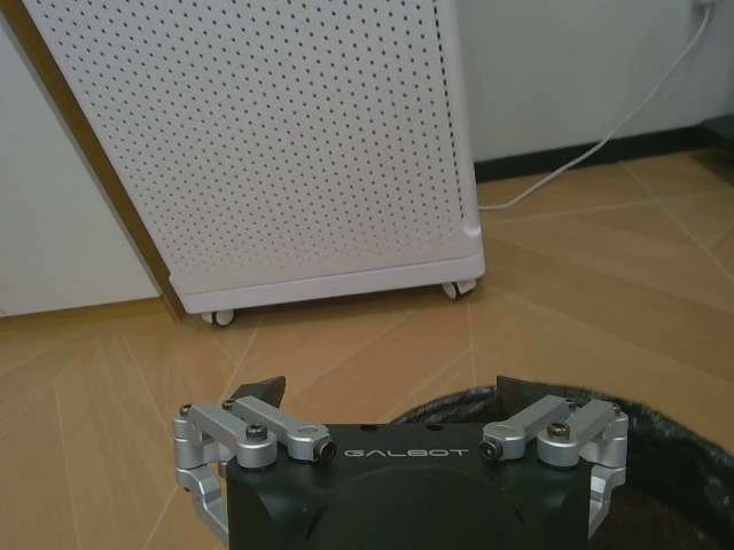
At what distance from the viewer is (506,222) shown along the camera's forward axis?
999 mm

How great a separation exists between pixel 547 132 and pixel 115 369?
1.100m

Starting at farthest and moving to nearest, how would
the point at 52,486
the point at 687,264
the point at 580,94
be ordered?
the point at 580,94
the point at 687,264
the point at 52,486

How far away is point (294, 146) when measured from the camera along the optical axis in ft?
2.143

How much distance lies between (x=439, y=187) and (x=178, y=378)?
1.815 ft

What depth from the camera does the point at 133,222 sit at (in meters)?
0.830

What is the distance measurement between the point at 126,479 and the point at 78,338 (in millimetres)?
476

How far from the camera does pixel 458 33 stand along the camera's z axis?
1.878ft

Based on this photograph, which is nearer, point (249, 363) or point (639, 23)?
point (249, 363)

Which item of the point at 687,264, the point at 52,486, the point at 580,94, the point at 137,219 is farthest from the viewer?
the point at 580,94

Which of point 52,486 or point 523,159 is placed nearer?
point 52,486

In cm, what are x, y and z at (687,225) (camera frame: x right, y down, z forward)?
(60.1, -10.9, 84.0)

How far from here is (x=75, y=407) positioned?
2.588 feet

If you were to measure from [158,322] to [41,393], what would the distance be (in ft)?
0.785

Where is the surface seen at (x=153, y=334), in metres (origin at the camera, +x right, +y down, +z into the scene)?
(-0.444, 0.106, 0.932)

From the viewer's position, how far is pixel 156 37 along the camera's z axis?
0.591m

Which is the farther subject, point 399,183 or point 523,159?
point 523,159

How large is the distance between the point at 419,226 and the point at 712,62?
32.43 inches

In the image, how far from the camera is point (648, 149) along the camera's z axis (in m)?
1.085

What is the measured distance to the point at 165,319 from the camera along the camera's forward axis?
968 mm

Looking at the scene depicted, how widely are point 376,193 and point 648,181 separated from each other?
0.703 metres

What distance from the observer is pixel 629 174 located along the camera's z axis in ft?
3.443

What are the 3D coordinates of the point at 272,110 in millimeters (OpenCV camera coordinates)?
(-133, -241, 628)
